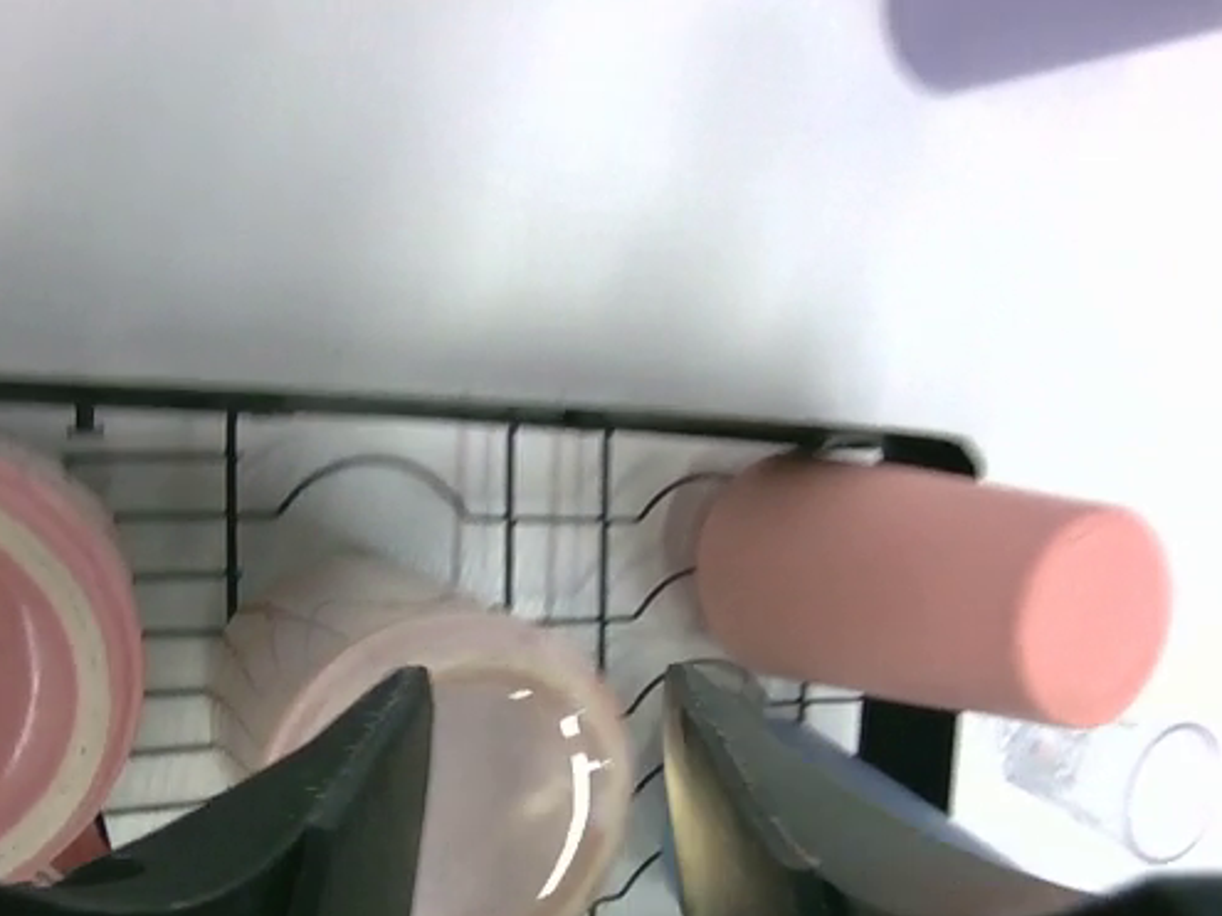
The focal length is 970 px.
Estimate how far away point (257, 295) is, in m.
0.304
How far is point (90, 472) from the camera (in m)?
0.275
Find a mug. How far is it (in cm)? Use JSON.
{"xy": [534, 774], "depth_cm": 20.6}
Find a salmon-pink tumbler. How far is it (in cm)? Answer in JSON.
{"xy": [902, 583], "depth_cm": 27.4}
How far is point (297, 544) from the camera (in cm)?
29.9
